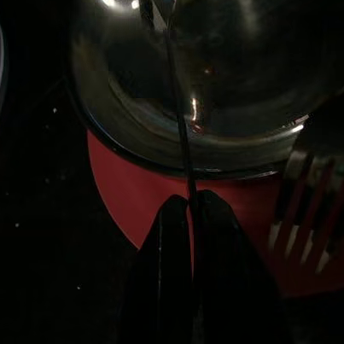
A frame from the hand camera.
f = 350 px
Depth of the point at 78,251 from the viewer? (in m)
0.234m

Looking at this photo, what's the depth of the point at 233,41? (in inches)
6.7in

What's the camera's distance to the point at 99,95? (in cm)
18.0cm

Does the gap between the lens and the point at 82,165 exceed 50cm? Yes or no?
no

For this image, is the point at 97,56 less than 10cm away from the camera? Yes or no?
no

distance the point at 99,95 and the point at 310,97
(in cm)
10.3cm

